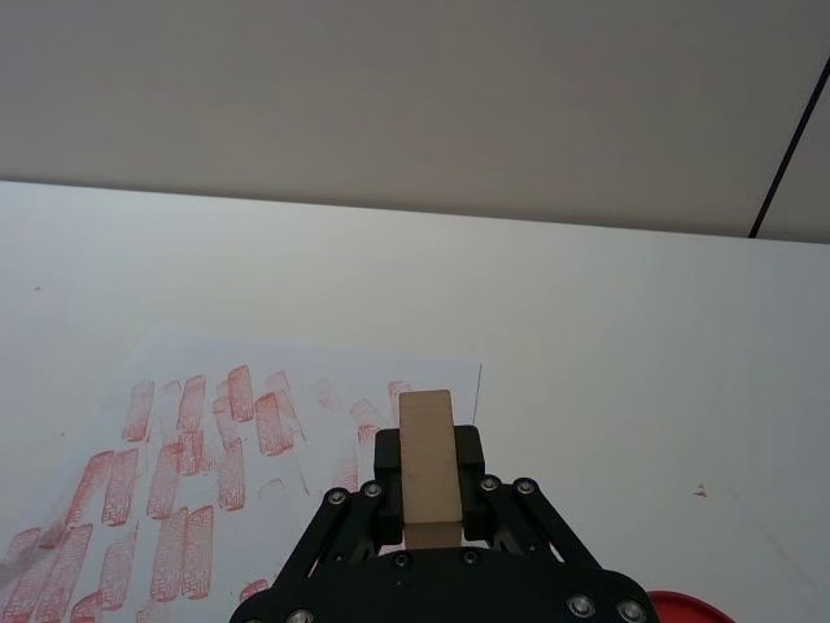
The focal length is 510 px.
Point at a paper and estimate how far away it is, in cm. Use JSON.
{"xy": [311, 467], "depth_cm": 25.0}
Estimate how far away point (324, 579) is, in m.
0.111
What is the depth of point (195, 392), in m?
0.286
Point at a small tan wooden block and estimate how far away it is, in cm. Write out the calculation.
Location: (427, 469)
Edges: (399, 470), (459, 468)
Span in the image = √((459 − 399)² + (470 − 468)²) = 60 px
True span ≈ 1.8 cm
Distance from the camera = focal length × true span / span in the image = 510 × 1.8 / 60 = 15.3 cm
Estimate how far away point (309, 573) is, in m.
0.123
